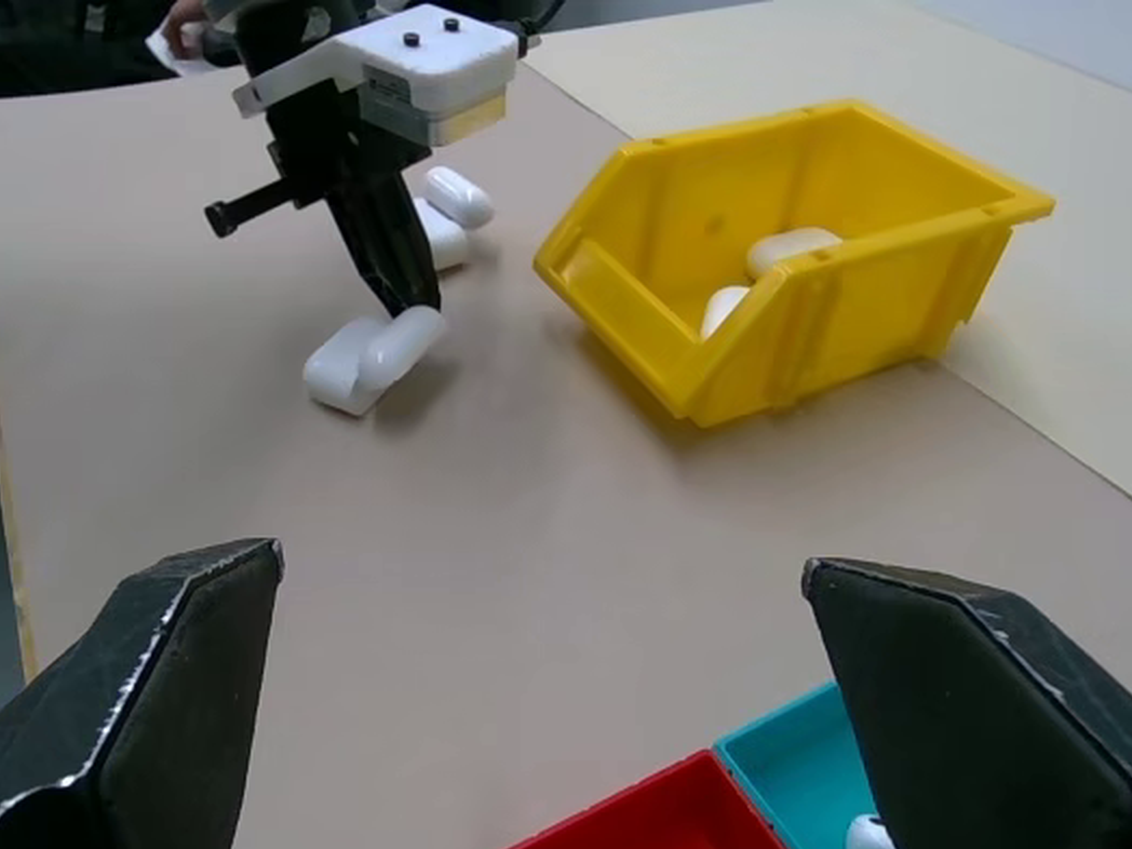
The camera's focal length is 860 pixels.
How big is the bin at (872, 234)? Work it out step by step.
True size ≈ 18.8 cm
Opposite edges: (572, 308), (1040, 194)
Size in the image = √((1040 − 572)² + (308 − 194)²) = 482 px
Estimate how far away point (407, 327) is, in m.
0.347
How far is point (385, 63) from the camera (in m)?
0.266
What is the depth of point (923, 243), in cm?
31.0
